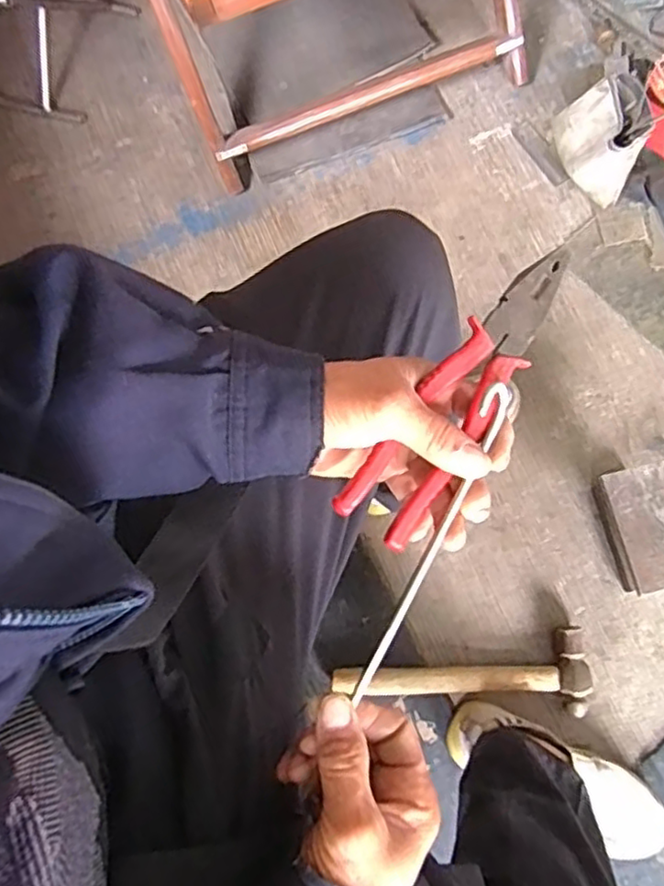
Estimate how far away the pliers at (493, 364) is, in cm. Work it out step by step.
Edge pixels: (559, 282), (386, 533)
Physical span across the line of sight ≈ 17.1 cm
Span in pixels = √((559 − 386)² + (533 − 282)²) = 305 px
Focal length ≈ 680 px
Distance from the camera = focal length × physical span ÷ span in pixels = 680 × 17.1 ÷ 305 = 38.1 cm
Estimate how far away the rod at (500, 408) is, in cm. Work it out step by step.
Edge pixels: (507, 382), (349, 700)
Physical span across the line of sight ≈ 19.0 cm
Span in pixels = √((507 − 349)² + (700 − 382)²) = 355 px
Distance from the camera = focal length × physical span ÷ span in pixels = 680 × 19.0 ÷ 355 = 36.4 cm
